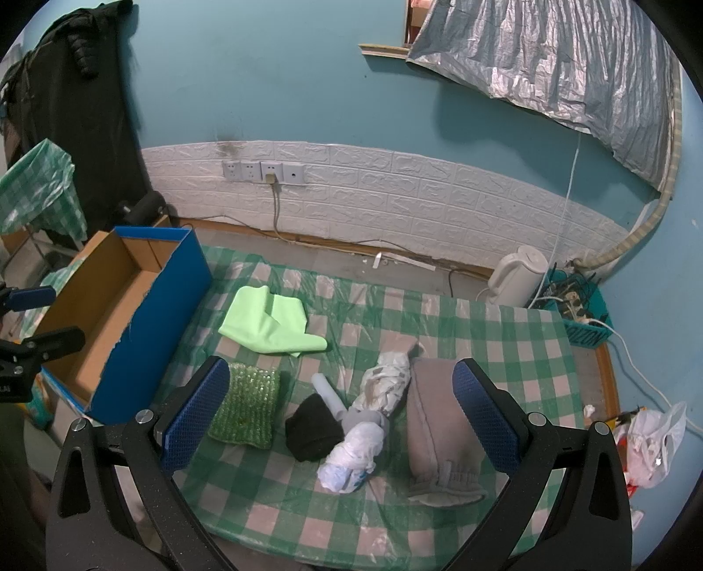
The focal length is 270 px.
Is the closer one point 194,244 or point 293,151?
point 194,244

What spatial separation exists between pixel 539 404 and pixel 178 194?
55.63 inches

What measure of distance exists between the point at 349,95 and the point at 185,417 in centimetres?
80.9

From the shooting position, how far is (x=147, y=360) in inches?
11.01

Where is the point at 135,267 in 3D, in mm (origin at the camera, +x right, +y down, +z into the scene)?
(-434, -37, 459)

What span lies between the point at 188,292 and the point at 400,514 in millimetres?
416

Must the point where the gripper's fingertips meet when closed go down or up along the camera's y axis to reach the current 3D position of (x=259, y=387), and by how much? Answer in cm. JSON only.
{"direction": "down", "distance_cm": 9.0}

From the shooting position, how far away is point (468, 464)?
0.731ft

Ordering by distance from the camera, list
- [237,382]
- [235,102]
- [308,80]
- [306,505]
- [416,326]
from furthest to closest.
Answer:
[235,102] → [308,80] → [416,326] → [237,382] → [306,505]

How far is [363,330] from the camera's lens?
0.390m

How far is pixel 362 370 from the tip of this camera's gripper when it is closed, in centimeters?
23.9

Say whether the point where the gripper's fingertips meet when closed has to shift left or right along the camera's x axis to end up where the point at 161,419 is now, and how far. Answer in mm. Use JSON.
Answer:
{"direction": "left", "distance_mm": 56}

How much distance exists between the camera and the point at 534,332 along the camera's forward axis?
37.2 cm

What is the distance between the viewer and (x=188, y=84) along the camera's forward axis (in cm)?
65.4

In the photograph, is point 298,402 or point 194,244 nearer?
point 298,402

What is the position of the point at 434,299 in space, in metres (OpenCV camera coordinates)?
(0.150, 0.023, 0.410)

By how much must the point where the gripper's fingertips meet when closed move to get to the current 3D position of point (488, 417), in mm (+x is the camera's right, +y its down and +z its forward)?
(48, 7, -57)

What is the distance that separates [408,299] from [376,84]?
0.597 metres

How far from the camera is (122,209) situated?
2.916 feet

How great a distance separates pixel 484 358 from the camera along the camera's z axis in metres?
0.362

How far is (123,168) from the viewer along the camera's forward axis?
833mm

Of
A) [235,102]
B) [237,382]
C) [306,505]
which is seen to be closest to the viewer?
[306,505]

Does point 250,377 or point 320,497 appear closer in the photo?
point 320,497

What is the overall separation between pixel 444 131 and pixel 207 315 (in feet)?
2.433

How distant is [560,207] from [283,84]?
972mm

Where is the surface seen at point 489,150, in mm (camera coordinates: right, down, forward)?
(437, -391, 633)

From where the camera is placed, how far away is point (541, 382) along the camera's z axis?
318mm
